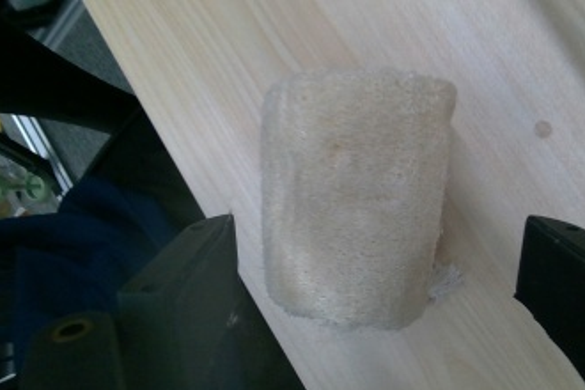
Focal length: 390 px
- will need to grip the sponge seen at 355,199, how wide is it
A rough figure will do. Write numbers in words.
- six centimetres
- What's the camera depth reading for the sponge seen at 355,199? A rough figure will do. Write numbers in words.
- eleven centimetres
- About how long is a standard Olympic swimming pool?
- 50 metres
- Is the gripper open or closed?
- It is open.
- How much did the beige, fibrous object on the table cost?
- I can't tell its price from the photo.
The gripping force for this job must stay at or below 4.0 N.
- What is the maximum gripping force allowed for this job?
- The maximum gripping force is 4.0 N.
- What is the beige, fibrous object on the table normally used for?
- Scrubbing or washing
